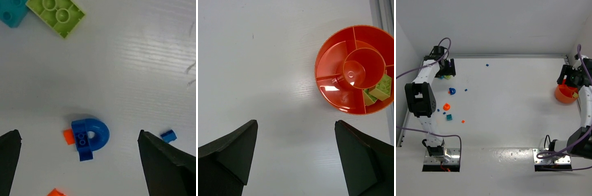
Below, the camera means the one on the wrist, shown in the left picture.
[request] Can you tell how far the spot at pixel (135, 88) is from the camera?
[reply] 9.9 inches
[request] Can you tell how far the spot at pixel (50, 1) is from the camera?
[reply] 8.1 inches
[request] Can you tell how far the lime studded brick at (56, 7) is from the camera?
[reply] 8.1 inches
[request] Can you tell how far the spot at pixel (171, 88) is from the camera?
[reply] 10.0 inches
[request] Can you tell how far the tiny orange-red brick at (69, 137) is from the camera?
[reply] 10.2 inches
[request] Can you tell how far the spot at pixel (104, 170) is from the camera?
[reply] 11.1 inches
